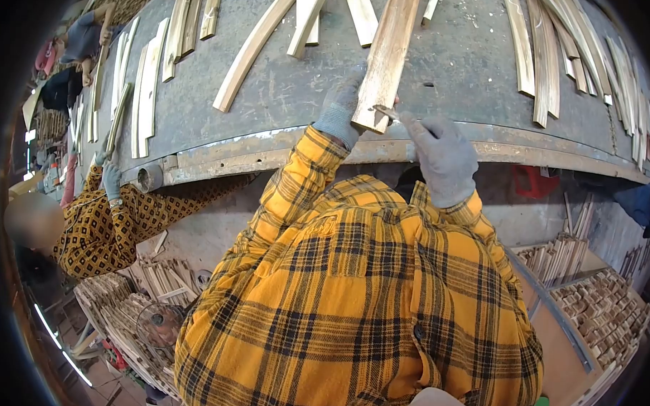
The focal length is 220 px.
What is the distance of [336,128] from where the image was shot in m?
0.248

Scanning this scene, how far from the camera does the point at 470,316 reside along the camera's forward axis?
5.42 inches

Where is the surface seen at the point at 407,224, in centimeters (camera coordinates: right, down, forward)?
(7.8, 2.0, 19.7)

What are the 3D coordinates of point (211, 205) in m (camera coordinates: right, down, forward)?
(-0.894, 0.017, 1.583)

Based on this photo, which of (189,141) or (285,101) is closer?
(285,101)

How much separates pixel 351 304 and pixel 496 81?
52.8cm

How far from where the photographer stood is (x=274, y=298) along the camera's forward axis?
160 mm

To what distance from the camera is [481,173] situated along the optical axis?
1.112m

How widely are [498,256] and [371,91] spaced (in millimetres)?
310

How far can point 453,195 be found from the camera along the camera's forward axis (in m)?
0.243

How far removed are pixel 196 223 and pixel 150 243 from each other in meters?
0.976

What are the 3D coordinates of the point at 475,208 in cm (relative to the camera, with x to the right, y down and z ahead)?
(20.6, 0.6, 25.2)

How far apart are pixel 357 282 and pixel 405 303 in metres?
0.043

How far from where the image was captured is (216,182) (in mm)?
1044

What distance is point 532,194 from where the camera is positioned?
2.751 ft

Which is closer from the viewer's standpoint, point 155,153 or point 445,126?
point 445,126

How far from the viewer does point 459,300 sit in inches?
5.83

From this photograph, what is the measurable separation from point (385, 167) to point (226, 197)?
3.726 ft

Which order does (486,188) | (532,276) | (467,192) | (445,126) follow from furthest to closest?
(486,188) → (532,276) → (467,192) → (445,126)

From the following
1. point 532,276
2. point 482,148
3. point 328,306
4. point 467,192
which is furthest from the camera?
point 532,276

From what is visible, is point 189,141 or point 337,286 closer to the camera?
point 337,286

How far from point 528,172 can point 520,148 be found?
756 millimetres

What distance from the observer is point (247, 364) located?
0.399 ft
